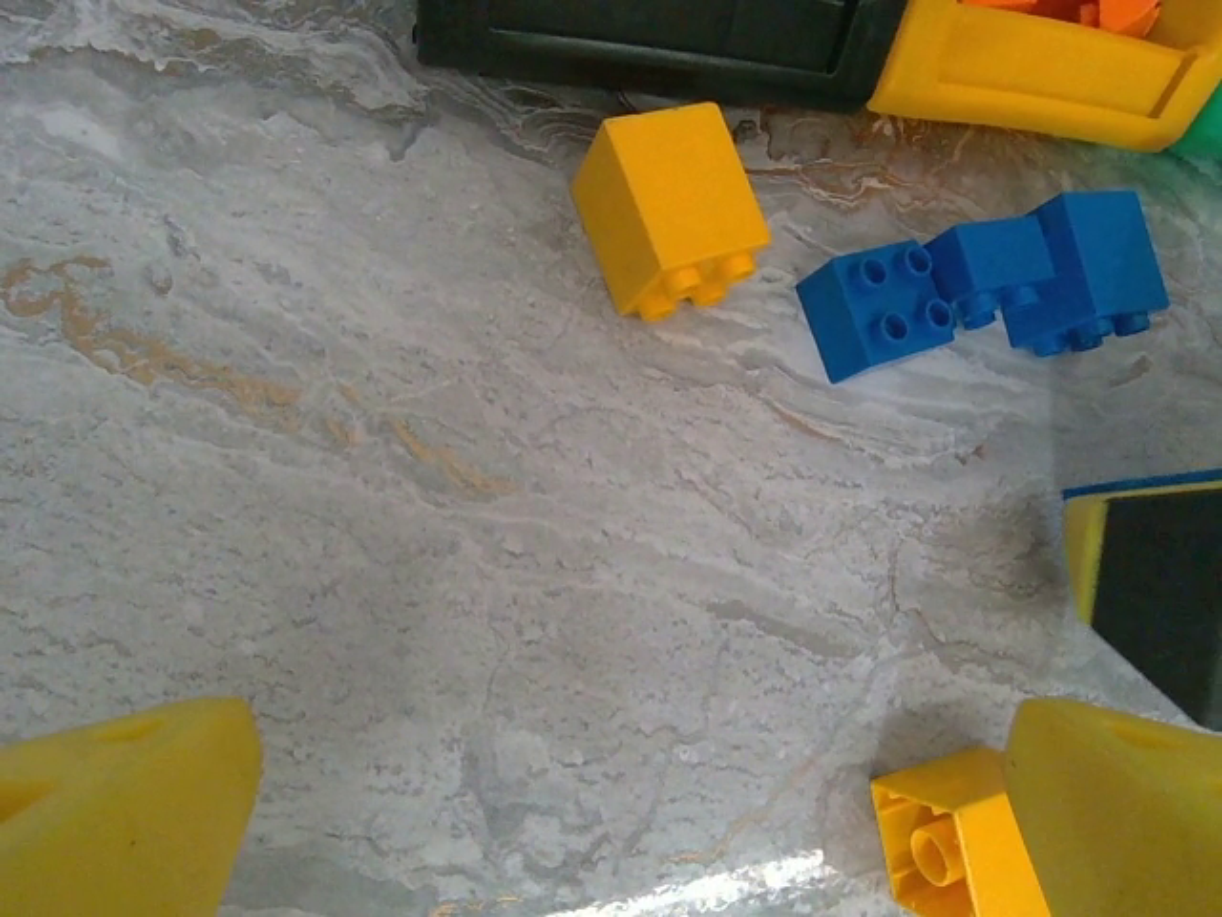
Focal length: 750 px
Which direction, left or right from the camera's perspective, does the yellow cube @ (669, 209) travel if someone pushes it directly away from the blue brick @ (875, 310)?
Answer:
Left.
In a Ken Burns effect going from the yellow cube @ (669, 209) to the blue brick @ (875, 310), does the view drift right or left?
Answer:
Right.
